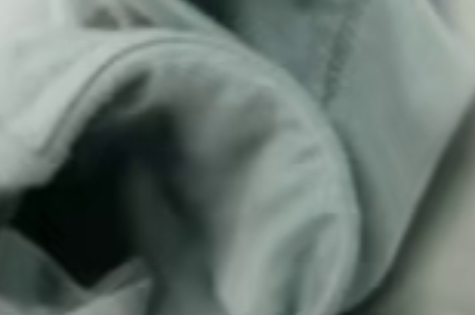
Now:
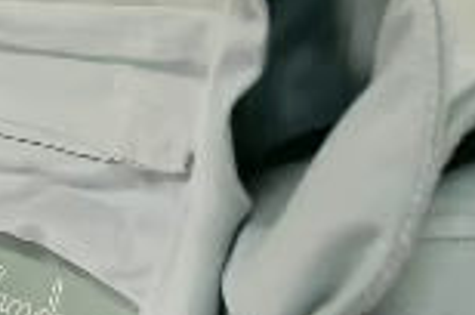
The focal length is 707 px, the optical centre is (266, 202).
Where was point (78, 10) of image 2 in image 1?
out of view
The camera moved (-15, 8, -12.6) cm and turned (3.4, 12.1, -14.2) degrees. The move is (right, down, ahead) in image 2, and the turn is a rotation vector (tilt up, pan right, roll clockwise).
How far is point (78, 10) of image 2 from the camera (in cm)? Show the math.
Match in image 1: out of view, so can't triangulate
Depth by eye ≈ 44.3 cm
